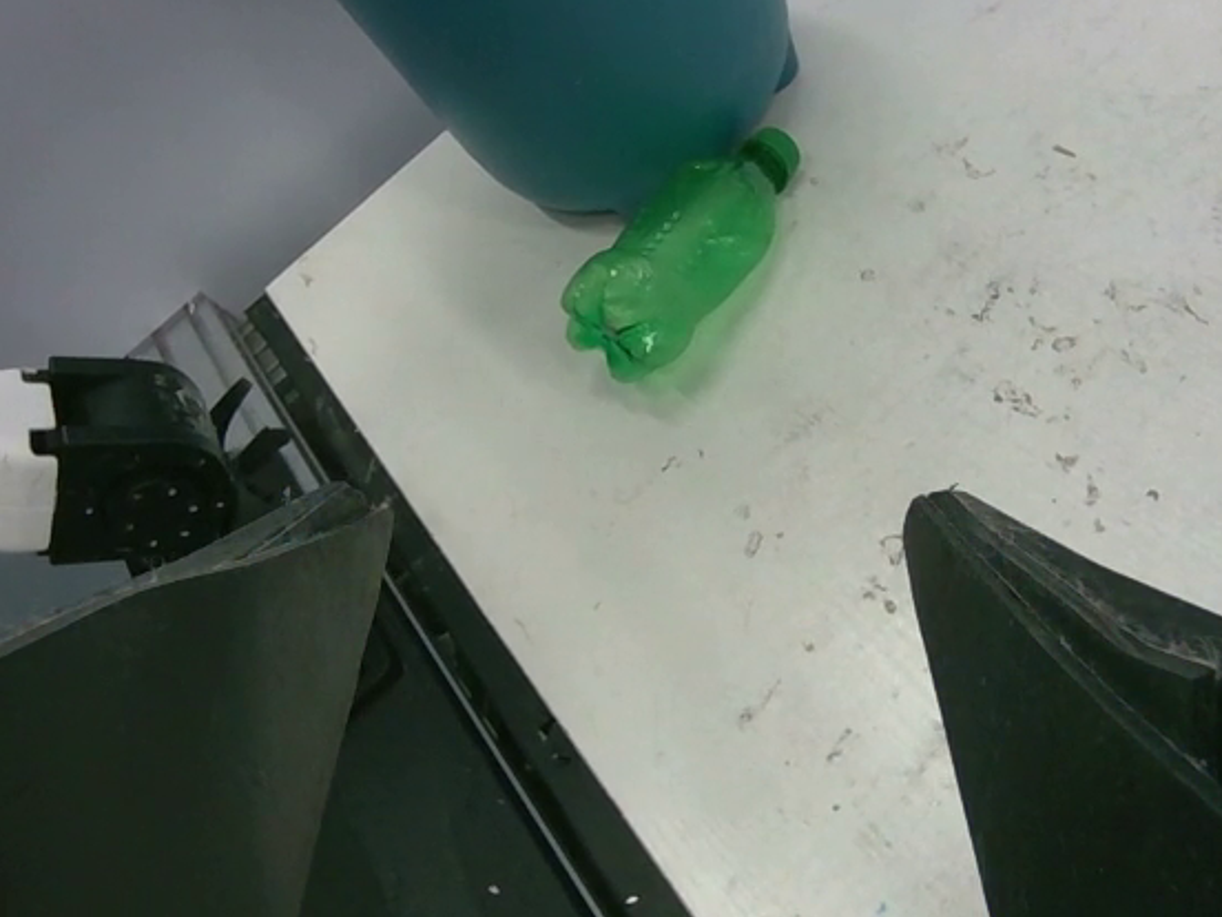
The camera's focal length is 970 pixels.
Query: How wide should I open the fingers to get around the green bottle at pixel (658, 280), in centimeters?
Result: 5.9
